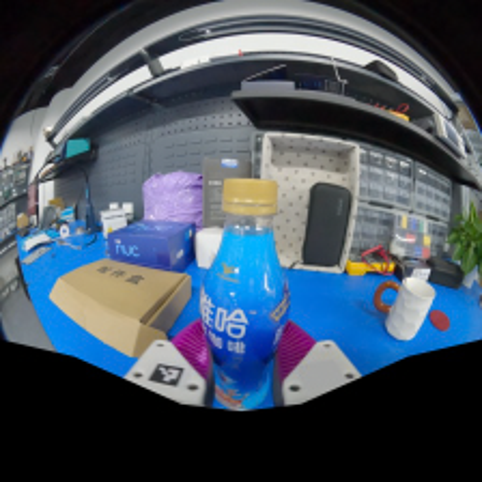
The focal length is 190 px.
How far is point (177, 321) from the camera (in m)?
0.280
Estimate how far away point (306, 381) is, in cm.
6.1
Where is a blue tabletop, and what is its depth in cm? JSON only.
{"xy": [323, 291], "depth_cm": 38.1}
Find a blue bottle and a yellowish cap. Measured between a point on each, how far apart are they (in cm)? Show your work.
Blue bottle: at (246, 302), depth ≈ 8.4 cm
Yellowish cap: at (250, 201), depth ≈ 8.2 cm
Difference in the image plane ≈ 4.6 cm
Depth difference = 8.4 − 8.2 = 0.2 cm
Total distance = √(difference in the image plane² + depth difference²) = √(4.6² + 0.2²) = 4.6 cm
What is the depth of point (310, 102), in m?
0.337
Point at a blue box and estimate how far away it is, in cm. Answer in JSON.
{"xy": [151, 244], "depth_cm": 37.7}
